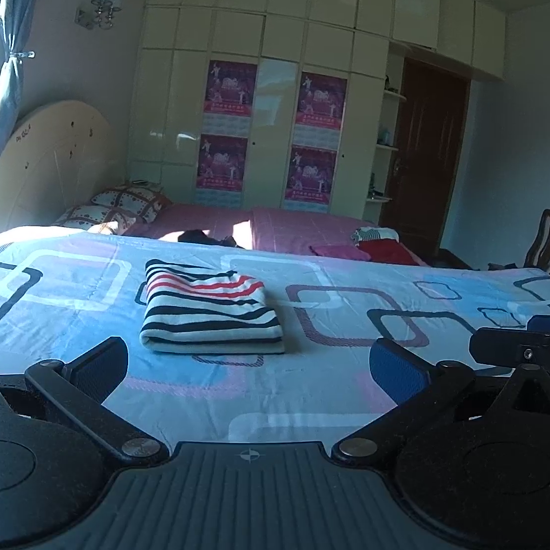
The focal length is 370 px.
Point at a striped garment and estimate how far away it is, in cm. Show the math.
Pixel: (199, 310)
Edges: (147, 304), (276, 316)
Span in the image = √((276 − 147)² + (316 − 304)²) = 130 px
Real span ≈ 24.1 cm
Distance from the camera = focal length × real span ÷ span in the image = 370 × 24.1 ÷ 130 = 68.6 cm
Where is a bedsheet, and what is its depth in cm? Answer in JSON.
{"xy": [31, 294], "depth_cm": 65.8}
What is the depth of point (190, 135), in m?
2.966
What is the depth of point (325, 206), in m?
3.225
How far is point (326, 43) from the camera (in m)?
2.699
